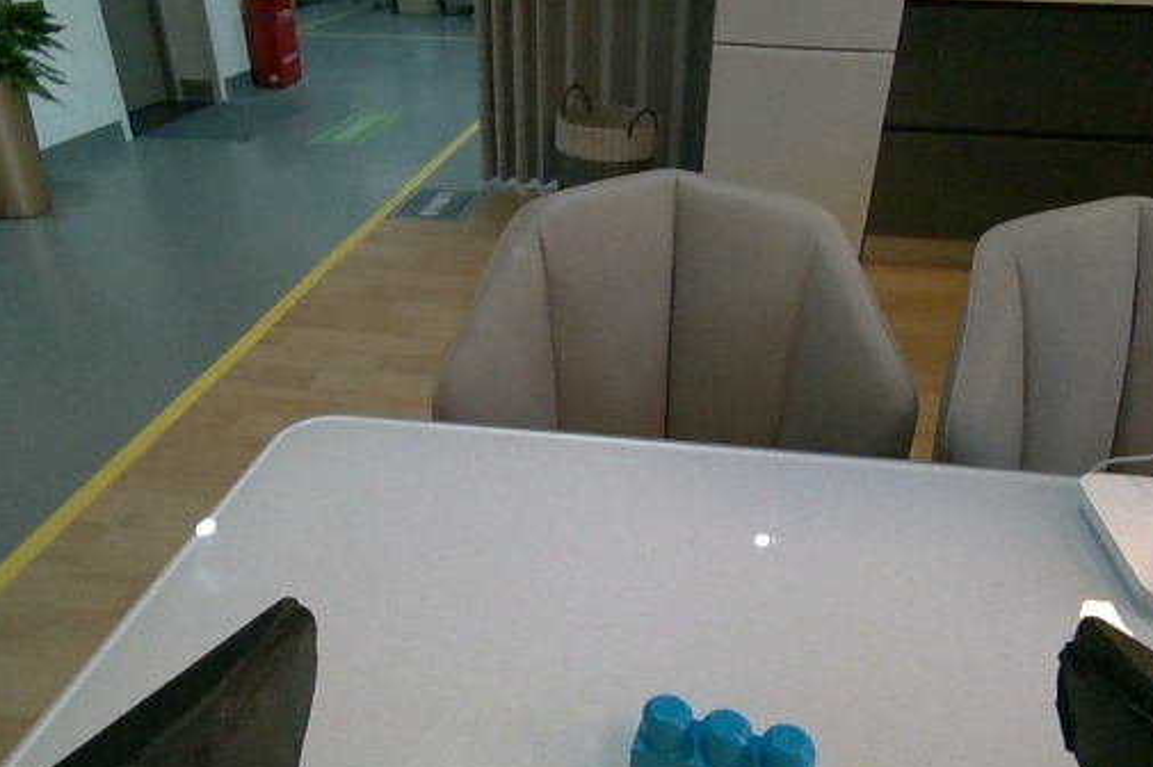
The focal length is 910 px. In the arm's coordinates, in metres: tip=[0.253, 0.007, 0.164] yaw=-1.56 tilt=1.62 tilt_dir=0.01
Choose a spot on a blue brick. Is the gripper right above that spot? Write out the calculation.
Blue brick: at (724, 765)
Going straight down, the gripper lands: below the image
Offset right in the image ≈ 0.062 m
Offset up in the image ≈ 0.255 m
Image right, in the arm's axes = (cos(yaw), sin(yaw)) = (cos(-1.56), sin(-1.56)) = (0.011, -1.000)
Image up, in the arm's axes = (-sin(yaw), cos(yaw)) = (1.000, 0.011)
Move = offset right * image right + offset up * image up = 0.062 * (0.011, -1.000) + 0.255 * (1.000, 0.011) = (0.256, -0.059) m
Target = tip + move = (0.253, 0.007) + (0.256, -0.059) = (0.509, -0.052) m
Distance to move = sqrt(0.256^2 + (-0.059)^2) = 0.263 m
Lined up (within 0.02 m)? 0.263 >= 0.02, so no
